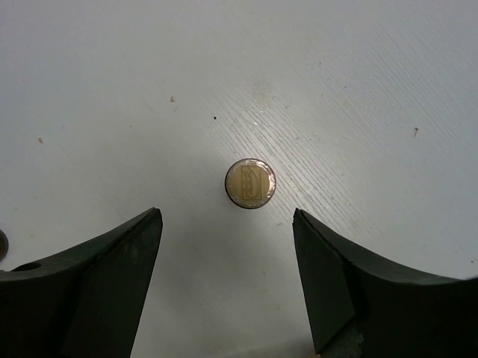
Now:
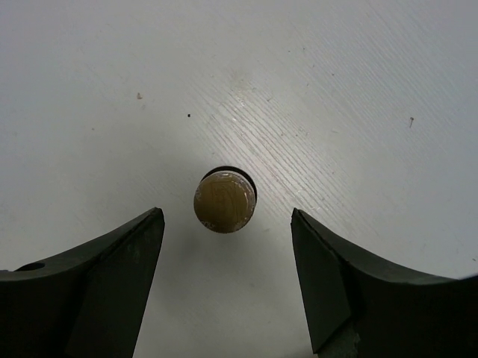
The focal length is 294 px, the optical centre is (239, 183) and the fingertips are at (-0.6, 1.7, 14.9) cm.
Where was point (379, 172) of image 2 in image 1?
[384, 176]
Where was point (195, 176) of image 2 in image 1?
[218, 172]
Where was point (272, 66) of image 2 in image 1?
[291, 78]
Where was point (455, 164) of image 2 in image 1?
[456, 172]
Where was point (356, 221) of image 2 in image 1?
[362, 220]
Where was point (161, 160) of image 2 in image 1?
[188, 157]
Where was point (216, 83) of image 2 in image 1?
[240, 91]
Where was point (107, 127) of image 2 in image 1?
[142, 126]
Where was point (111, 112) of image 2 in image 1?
[147, 113]
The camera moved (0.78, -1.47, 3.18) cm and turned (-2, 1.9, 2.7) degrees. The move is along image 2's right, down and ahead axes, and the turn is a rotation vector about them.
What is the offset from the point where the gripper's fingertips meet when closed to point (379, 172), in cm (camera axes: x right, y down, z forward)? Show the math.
In image 1: (384, 176)
Lens distortion: small
Without the rotation = (384, 176) rotated by (2, -1.9, -2.7) degrees = (372, 159)
Shift in y = 159 − 172 = -13 px
Pixels from centre = 159 − 183 = -24 px
Depth = (focal length × move down − pixels from centre × move ahead) ÷ shift = (294 × (-1.47) − (-24) × 3.18) ÷ (-13) = (-432.18 − (-76.32)) ÷ (-13) = -355.86 ÷ (-13) = 27.4 cm
Right of the camera ≈ 13.2 cm
Down from the camera ≈ -1.0 cm
Offset = (right, down, depth) − fingertips = (13.2, -1.0, 27.4) − (-0.6, 1.7, 14.9) = (13.8, -2.7, 12.5) cm
Between the fingers? no
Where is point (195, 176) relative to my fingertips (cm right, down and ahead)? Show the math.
In image 1: (218, 172)
Lens distortion: small
Without the rotation = (218, 172) rotated by (2, -1.9, -2.7) degrees = (207, 163)
Shift in y = 163 − 176 = -13 px
Pixels from centre = 163 − 183 = -20 px
Depth = (focal length × move down − pixels from centre × move ahead) ÷ shift = (294 × (-1.47) − (-20) × 3.18) ÷ (-13) = (-432.18 − (-63.6)) ÷ (-13) = -368.58 ÷ (-13) = 28.4 cm
Right of the camera = (x − centre x) × depth ÷ focal length = (195 − 239) × 28.4 ÷ 294 = -4.3 cm
Down from the camera = (y − centre y) × depth ÷ focal length = (176 − 183) × 28.4 ÷ 294 = -0.7 cm
Offset = (right, down, depth) − fingertips = (-4.3, -0.7, 28.4) − (-0.6, 1.7, 14.9) = (-3.7, -2.4, 13.5) cm
Between the fingers? no
